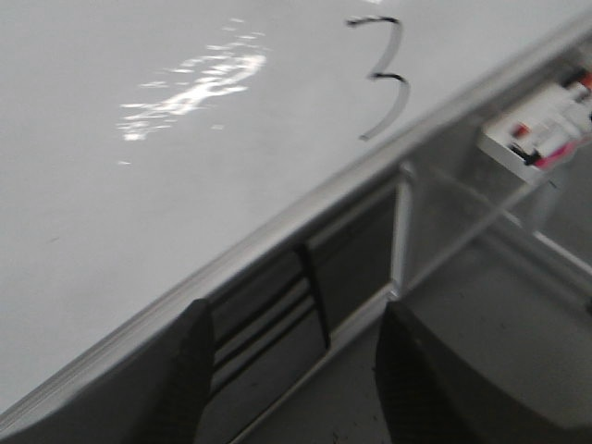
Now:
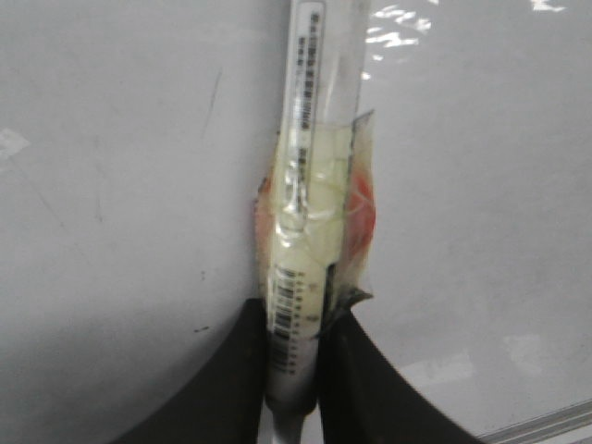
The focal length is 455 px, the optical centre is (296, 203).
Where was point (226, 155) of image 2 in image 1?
[35, 151]
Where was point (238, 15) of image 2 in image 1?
[18, 90]
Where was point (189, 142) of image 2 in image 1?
[15, 150]
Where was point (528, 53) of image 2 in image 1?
[159, 70]
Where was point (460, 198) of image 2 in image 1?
[157, 139]
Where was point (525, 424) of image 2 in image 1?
[245, 238]
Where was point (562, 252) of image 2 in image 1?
[220, 151]
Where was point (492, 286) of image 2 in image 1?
[193, 175]
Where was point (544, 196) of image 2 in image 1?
[197, 128]
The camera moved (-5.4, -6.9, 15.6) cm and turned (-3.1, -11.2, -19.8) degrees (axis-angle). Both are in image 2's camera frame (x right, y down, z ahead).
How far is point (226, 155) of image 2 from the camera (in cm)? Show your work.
Same point in image 1: (35, 151)
Lens distortion: small
Without the rotation = (35, 151) rotated by (3.1, 11.2, 19.8) degrees = (172, 66)
Parallax in y = 66 − 155 = -89 px
Pixels from centre = 66 − 203 = -137 px
Depth = (focal length × move down − pixels from centre × move ahead) ÷ parallax = (455 × (-6.9) − (-137) × 15.6) ÷ (-89) = (-3139.5 − (-2137.2)) ÷ (-89) = -1002.3 ÷ (-89) = 11.3 cm
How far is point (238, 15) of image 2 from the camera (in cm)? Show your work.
Same point in image 1: (18, 90)
Lens distortion: small
Without the rotation = (18, 90) rotated by (3.1, 11.2, 19.8) degrees = (176, 7)
Parallax in x = 176 − 238 = -62 px
Pixels from centre = 176 − 296 = -120 px
Depth = (focal length × move right − pixels from centre × move ahead) ÷ parallax = (455 × (-5.4) − (-120) × 15.6) ÷ (-62) = (-2457 − (-1872)) ÷ (-62) = -585 ÷ (-62) = 9.4 cm
